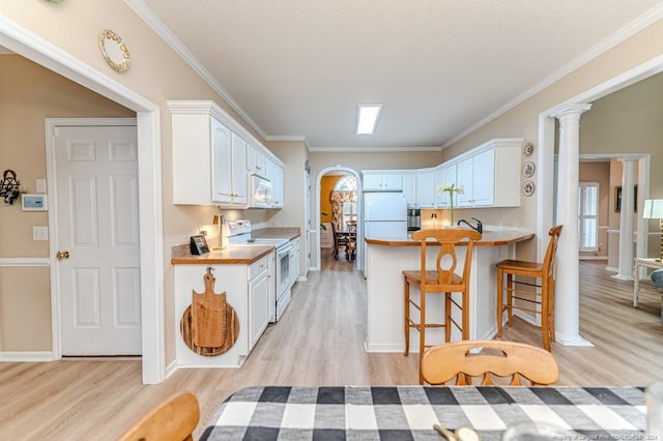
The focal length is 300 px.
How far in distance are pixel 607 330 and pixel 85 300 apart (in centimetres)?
526

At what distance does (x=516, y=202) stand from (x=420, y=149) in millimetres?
3245

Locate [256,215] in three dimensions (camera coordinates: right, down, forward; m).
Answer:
(-1.29, -0.08, 5.23)

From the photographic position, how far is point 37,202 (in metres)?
2.62

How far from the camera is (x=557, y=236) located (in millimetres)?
2863

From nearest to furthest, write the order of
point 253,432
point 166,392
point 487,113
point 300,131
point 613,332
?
point 253,432
point 166,392
point 613,332
point 487,113
point 300,131

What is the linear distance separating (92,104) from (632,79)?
14.9ft

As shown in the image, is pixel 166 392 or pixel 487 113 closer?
pixel 166 392

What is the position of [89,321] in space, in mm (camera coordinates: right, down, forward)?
(-2165, 904, 2717)

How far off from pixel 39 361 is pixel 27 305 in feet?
1.64

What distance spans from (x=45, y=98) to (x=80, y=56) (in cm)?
146

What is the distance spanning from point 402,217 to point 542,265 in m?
3.15

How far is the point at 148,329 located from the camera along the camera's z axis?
234 centimetres

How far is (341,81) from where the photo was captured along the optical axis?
3287 mm

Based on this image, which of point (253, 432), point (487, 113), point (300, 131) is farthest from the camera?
point (300, 131)

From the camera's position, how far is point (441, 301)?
9.41ft

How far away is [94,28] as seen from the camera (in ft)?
5.81

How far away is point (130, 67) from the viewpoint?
2061 millimetres

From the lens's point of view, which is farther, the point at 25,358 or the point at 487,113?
the point at 487,113

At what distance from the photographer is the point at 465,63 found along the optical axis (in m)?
2.94

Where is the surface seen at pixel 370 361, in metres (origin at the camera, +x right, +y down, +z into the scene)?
(0.34, 1.25, 2.69)

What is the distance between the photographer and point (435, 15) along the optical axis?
7.25ft
